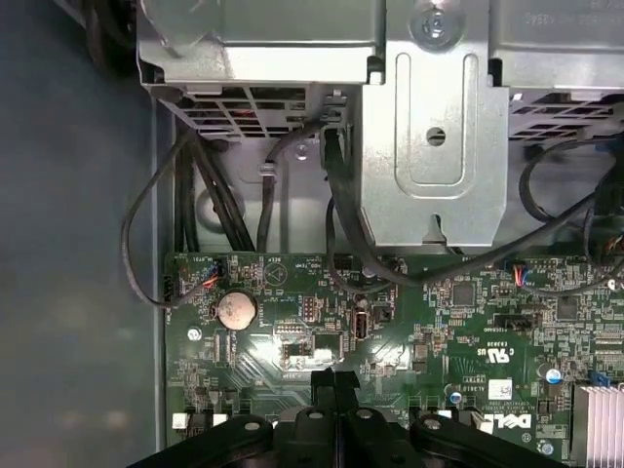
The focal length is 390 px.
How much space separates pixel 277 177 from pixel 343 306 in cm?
8.2

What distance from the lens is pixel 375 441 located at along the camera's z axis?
0.316ft

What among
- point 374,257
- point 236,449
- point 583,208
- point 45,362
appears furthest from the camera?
point 583,208

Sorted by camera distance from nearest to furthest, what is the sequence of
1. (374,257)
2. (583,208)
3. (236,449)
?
(236,449), (374,257), (583,208)

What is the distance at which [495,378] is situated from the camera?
0.703ft

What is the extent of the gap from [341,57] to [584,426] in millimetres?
230

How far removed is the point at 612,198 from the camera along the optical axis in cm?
15.8

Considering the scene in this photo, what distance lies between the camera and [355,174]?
5.29 inches

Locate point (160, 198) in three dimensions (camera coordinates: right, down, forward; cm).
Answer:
(-8.2, -2.2, 20.8)

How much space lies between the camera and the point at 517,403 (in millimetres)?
215

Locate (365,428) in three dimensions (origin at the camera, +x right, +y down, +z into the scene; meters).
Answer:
(0.014, 0.051, 0.104)

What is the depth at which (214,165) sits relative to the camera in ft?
0.701

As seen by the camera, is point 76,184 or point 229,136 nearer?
point 76,184

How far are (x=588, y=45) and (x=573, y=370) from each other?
172mm

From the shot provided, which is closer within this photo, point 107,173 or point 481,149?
point 481,149

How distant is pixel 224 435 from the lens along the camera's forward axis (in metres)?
0.100

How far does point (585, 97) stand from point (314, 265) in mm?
138

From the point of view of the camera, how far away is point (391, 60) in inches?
4.92

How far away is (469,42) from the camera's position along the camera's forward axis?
125 mm

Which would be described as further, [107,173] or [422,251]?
[422,251]

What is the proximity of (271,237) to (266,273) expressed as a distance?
0.025 m

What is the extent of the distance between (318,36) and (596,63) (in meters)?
0.094

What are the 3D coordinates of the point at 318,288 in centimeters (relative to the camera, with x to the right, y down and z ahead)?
(0.3, 2.7, 21.1)
